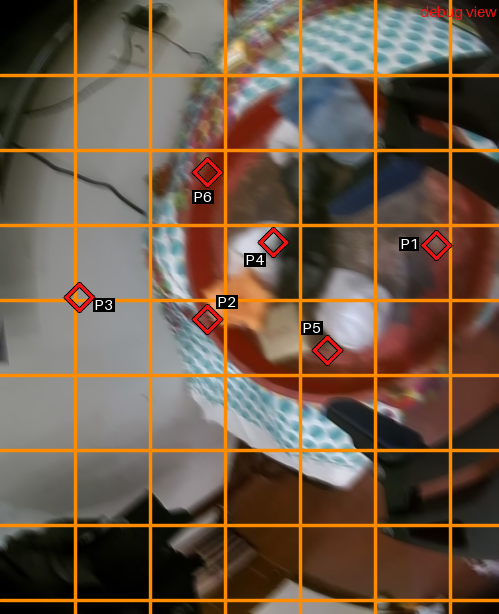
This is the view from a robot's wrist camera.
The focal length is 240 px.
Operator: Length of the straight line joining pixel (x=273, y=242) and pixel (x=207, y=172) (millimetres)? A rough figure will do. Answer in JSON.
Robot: {"answer_mm": 153}
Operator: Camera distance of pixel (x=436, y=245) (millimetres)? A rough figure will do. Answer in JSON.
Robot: {"answer_mm": 150}
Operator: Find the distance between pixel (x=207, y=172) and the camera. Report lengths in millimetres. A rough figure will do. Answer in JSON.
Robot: {"answer_mm": 261}
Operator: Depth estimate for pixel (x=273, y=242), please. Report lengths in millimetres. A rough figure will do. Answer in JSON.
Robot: {"answer_mm": 199}
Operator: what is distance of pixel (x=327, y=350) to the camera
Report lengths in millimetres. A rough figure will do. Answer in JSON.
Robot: {"answer_mm": 222}
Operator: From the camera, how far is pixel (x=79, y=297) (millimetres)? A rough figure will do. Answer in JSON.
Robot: {"answer_mm": 340}
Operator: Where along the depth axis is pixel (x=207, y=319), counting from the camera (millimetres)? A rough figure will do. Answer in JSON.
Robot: {"answer_mm": 273}
